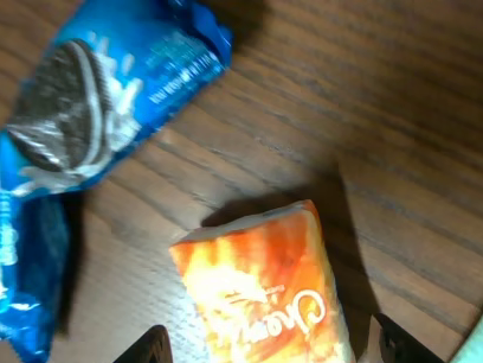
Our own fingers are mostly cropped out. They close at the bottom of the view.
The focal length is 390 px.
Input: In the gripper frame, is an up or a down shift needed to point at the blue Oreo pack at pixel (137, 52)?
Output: You'd move up.
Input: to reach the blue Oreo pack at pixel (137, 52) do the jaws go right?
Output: no
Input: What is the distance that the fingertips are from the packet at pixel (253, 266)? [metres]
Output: That's about 0.037 metres.
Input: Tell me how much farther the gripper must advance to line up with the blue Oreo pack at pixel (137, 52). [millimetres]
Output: About 62 millimetres.
